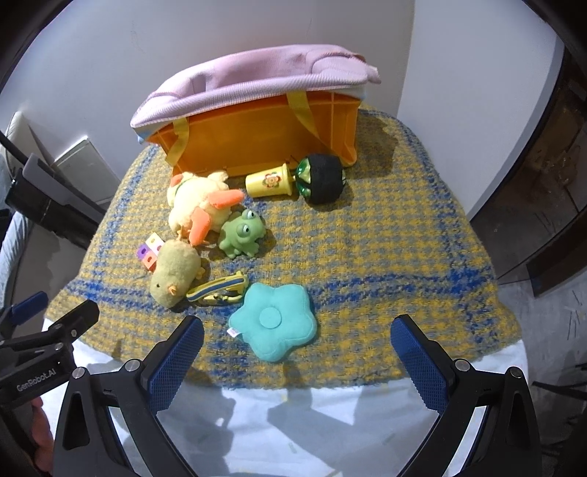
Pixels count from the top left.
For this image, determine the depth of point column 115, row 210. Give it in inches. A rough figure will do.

approx. 11 in

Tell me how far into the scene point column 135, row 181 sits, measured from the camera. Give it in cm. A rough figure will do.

approx. 32 cm

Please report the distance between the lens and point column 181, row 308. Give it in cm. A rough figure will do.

approx. 22 cm

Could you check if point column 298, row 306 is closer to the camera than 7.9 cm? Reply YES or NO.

NO

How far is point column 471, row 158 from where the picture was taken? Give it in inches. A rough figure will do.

approx. 9 in

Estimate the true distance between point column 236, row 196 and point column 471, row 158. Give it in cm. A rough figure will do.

approx. 31 cm

